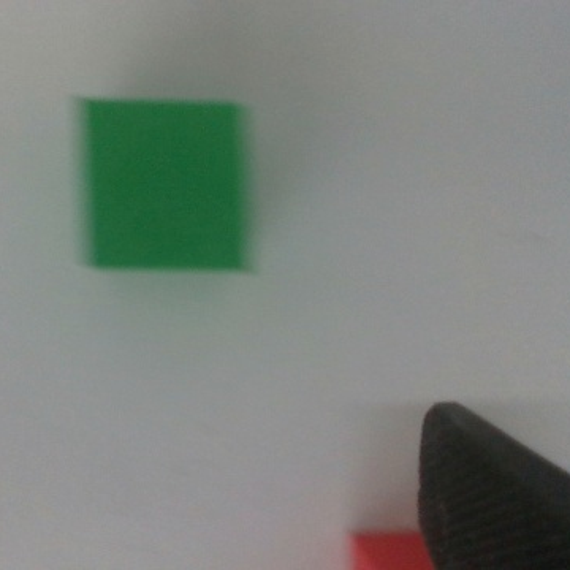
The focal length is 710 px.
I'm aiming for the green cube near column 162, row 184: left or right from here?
The answer is left.
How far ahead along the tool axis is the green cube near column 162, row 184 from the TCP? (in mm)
Close to 109 mm.
